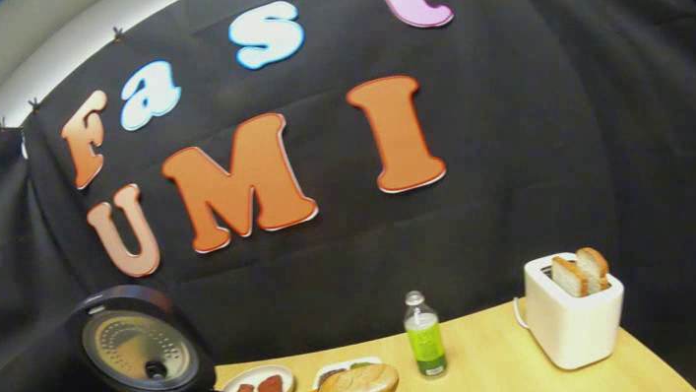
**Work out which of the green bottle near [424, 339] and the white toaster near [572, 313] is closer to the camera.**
The white toaster

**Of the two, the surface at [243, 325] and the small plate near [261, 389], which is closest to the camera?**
The small plate near [261, 389]

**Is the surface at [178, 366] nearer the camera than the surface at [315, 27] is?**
Yes

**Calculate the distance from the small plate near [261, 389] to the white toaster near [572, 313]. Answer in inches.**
27.1 in

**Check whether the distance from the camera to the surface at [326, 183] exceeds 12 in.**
Yes

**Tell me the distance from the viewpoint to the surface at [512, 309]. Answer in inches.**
25.9 in

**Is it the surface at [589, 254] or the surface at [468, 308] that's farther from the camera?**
The surface at [468, 308]

